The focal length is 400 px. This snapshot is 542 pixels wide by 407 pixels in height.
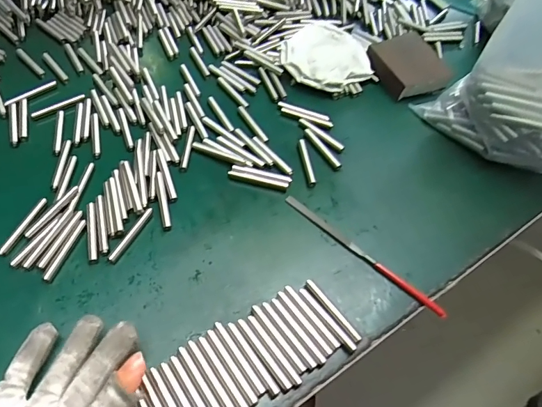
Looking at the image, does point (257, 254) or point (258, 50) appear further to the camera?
point (258, 50)

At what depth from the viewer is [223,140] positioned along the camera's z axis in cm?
40.9

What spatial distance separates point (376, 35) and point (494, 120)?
23.1 centimetres

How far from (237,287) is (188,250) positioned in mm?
53

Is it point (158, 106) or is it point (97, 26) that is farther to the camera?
point (97, 26)

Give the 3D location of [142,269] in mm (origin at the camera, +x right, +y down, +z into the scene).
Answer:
(-105, 54, 317)

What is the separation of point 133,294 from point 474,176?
1.207 ft

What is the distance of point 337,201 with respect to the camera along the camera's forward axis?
0.394 metres

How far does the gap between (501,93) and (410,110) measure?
0.340ft

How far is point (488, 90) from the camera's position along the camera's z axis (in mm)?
399

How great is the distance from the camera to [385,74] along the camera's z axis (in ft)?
1.603

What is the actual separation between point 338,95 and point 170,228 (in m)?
0.266

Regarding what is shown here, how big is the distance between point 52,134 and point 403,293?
0.362m

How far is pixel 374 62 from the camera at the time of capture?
19.53 inches

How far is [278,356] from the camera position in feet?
0.947

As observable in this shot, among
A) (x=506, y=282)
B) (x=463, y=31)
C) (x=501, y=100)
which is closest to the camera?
(x=501, y=100)

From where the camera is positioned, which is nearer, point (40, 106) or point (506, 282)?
point (40, 106)

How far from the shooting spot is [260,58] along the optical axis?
49.4 centimetres

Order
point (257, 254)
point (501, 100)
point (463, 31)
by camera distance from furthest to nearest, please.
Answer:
point (463, 31) → point (501, 100) → point (257, 254)

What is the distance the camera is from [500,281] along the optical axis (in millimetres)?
1331

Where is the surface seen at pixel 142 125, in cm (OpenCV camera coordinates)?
(-13.5, -8.1, 40.7)

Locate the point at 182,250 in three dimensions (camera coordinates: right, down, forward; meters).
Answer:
(-0.075, 0.040, 0.332)

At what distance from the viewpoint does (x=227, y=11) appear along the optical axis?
540 millimetres
